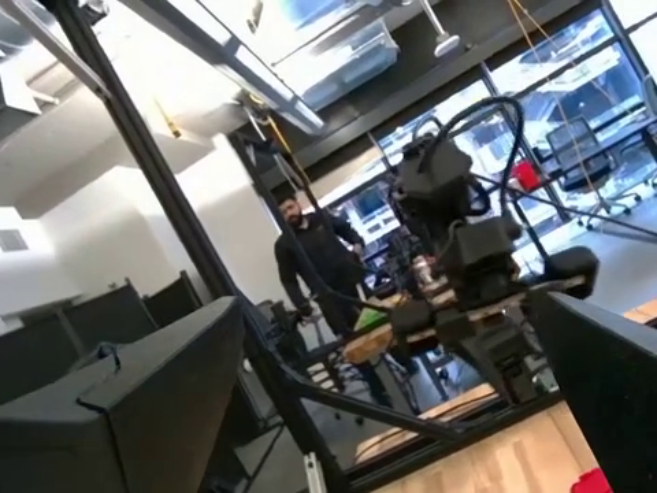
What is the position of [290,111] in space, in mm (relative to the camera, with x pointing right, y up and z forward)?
(-315, 1152, 3830)

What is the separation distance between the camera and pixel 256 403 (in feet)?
11.85

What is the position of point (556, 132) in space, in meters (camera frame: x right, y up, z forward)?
(2.293, 1.151, 4.311)

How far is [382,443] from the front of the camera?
876 millimetres

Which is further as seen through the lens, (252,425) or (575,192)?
(575,192)

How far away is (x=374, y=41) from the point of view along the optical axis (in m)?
4.01

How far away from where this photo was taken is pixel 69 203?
3.79 meters

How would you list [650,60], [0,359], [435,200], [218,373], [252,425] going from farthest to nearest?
[650,60], [252,425], [0,359], [435,200], [218,373]

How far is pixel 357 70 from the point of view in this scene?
4.31 meters

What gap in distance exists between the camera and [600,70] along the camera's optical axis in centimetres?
416.2

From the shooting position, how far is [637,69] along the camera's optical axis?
4.00m

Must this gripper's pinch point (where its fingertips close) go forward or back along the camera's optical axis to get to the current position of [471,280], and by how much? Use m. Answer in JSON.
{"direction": "forward", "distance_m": 0.269}

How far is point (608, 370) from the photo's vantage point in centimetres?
8.4

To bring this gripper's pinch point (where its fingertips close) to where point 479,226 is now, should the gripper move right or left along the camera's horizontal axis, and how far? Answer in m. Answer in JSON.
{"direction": "right", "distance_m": 0.105}

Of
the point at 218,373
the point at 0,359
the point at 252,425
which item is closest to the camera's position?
the point at 218,373

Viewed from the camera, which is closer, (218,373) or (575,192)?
(218,373)

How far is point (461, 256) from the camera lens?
359mm

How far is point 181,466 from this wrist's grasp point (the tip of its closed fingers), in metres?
0.06

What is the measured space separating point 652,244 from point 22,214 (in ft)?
16.92

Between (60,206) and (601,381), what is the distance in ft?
14.32

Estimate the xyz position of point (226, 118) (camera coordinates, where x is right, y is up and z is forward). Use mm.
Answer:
(-893, 1132, 4000)

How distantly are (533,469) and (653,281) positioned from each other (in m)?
2.87

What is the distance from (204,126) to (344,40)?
1.47m

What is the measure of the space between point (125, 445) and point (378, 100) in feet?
15.41

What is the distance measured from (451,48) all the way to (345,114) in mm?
1212

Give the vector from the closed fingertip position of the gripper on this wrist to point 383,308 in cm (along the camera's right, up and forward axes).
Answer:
(22.3, -25.0, 181.1)

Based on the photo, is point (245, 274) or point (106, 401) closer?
point (106, 401)
